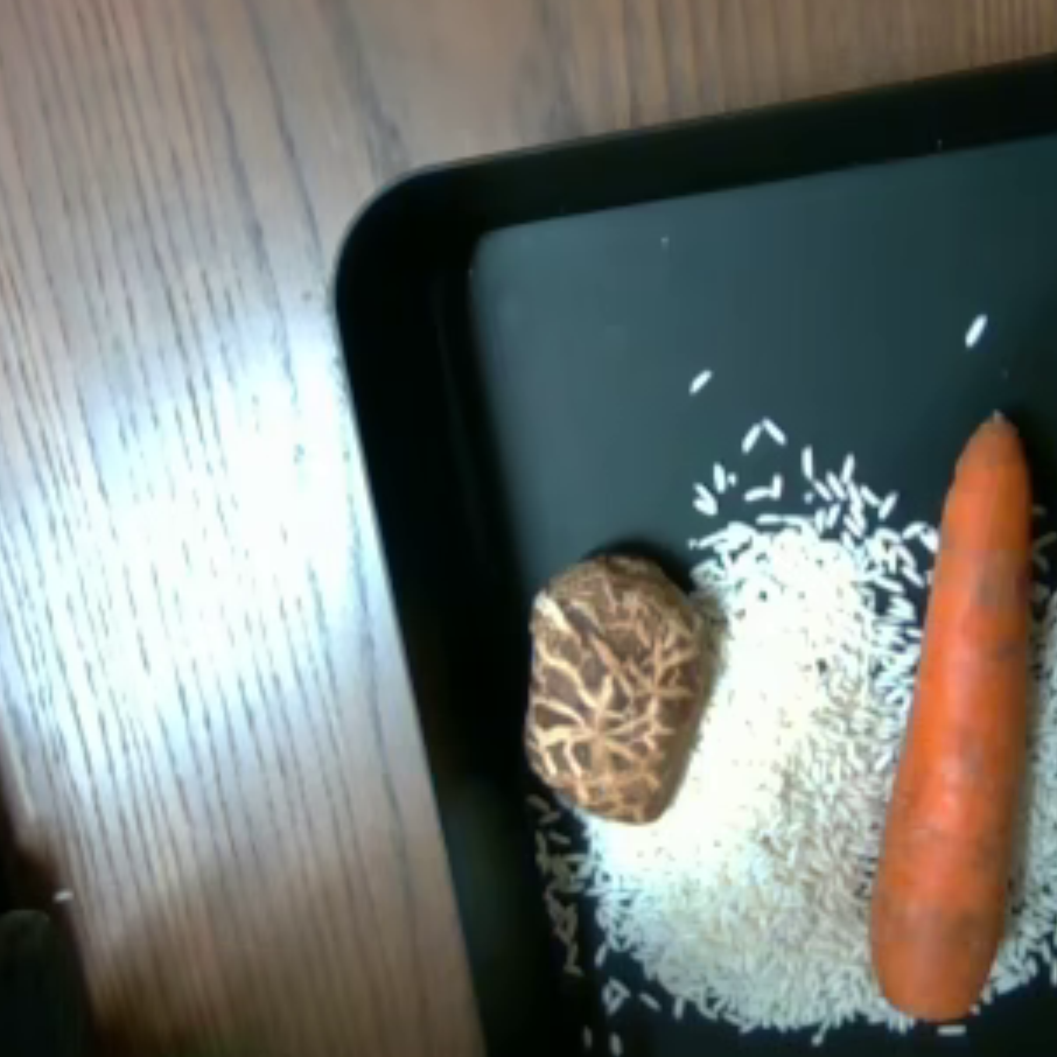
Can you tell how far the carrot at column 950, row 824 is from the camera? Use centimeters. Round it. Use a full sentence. The z-distance from the camera to the carrot at column 950, row 824 is 25 cm.
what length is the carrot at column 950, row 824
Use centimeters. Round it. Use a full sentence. The physical length of the carrot at column 950, row 824 comes to roughly 14 cm.
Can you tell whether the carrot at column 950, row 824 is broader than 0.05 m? No
